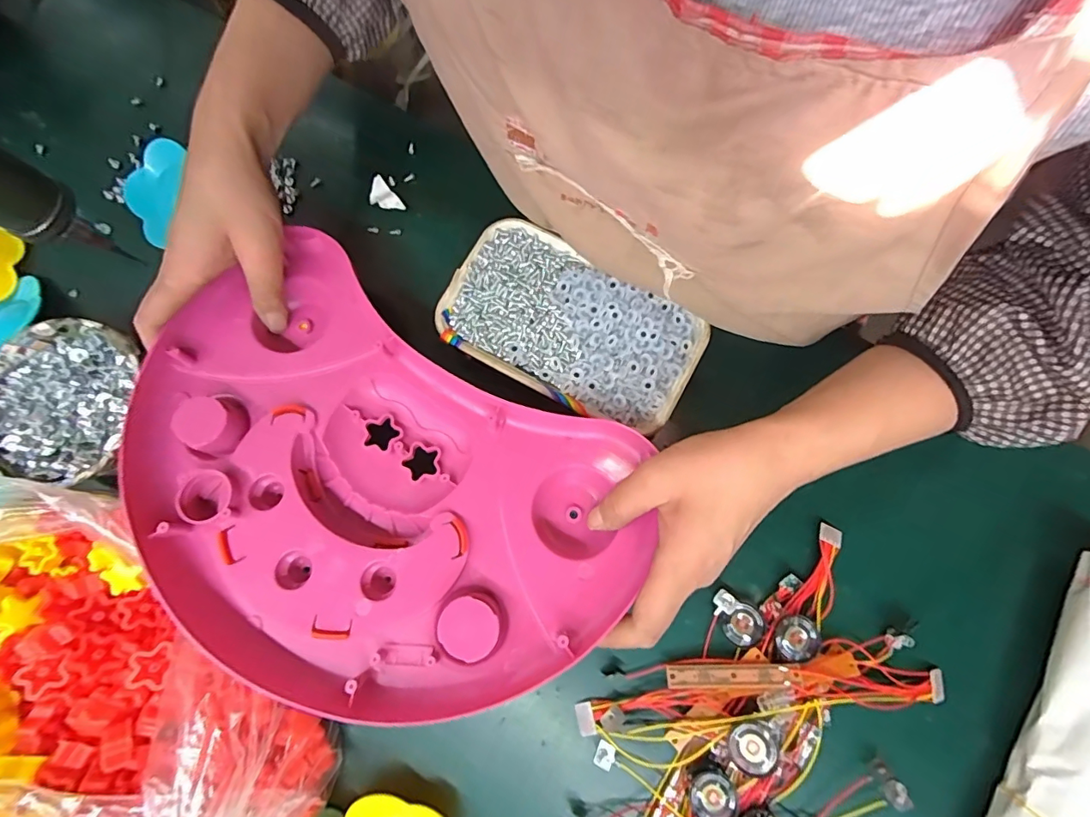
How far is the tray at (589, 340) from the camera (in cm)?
33.2
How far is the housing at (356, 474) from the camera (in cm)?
29.3
